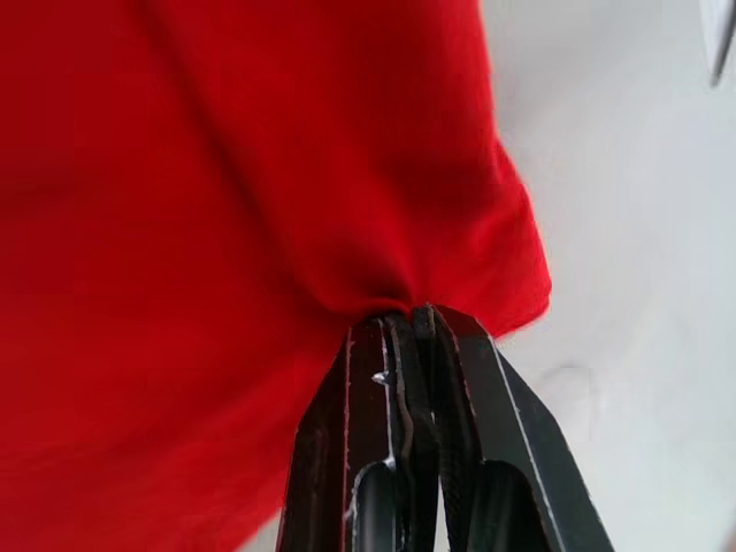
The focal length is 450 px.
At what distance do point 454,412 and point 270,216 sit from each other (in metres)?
0.046

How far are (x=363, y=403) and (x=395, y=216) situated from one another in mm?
42

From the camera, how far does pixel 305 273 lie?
0.087 meters

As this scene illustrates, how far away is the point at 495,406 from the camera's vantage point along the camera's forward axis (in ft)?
0.206

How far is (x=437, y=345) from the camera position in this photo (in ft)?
0.254

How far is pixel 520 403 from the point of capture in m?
0.065

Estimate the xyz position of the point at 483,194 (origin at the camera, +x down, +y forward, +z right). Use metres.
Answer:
(-0.017, 0.098, 0.025)

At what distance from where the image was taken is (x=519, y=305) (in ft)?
0.368

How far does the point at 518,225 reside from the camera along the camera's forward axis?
0.347ft

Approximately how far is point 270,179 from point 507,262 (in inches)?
2.36

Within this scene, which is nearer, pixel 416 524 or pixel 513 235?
pixel 416 524

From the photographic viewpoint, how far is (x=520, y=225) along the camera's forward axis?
0.348 feet

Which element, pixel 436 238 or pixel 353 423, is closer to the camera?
pixel 353 423

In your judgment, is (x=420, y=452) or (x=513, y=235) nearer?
(x=420, y=452)

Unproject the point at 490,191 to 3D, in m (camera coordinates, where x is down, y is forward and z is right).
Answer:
(-0.018, 0.099, 0.027)

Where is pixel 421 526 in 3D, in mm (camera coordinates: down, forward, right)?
(36, 63, 7)

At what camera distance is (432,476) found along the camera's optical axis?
62 millimetres

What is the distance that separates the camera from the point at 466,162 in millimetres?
95

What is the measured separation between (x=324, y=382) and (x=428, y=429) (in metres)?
0.017

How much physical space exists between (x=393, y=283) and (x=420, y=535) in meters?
0.045
